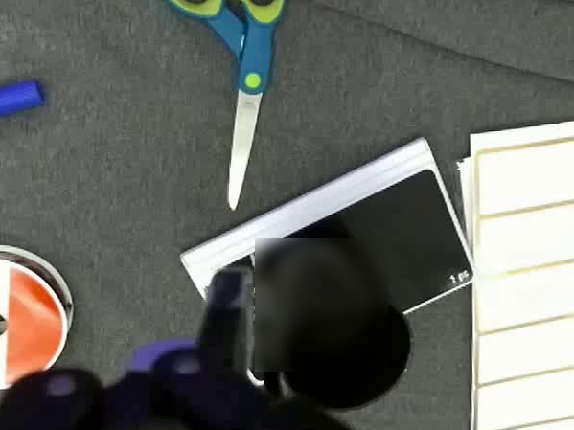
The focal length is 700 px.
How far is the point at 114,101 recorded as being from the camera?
47.7 cm

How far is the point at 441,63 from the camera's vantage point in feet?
1.624

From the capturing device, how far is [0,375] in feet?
1.640

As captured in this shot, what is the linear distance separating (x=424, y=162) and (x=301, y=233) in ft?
0.343

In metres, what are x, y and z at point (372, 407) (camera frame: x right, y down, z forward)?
(0.072, 0.163, 0.589)

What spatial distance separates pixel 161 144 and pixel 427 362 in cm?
28.1

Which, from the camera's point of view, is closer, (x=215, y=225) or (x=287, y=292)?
(x=287, y=292)

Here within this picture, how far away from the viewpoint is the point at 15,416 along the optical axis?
0.101 meters

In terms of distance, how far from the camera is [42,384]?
0.349ft

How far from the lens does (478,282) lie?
55.9 centimetres

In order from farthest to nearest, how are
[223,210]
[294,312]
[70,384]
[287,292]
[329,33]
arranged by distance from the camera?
[223,210] → [329,33] → [287,292] → [294,312] → [70,384]

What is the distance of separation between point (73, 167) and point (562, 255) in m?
0.381

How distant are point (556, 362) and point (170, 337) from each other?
1.074 ft

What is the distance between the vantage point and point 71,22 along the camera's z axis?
455 mm

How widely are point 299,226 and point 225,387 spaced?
409mm

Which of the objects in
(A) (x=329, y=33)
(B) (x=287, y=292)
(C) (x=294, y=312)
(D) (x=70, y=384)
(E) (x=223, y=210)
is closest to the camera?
(D) (x=70, y=384)

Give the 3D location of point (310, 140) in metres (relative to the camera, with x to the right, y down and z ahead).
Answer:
(0.017, -0.053, 0.502)

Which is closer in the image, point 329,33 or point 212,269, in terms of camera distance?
point 329,33

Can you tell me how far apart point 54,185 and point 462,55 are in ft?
0.980

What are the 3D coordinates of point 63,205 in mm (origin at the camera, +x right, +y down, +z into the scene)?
(-155, -7, 496)

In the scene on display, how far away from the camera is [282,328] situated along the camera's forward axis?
419mm

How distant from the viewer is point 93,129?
482 mm
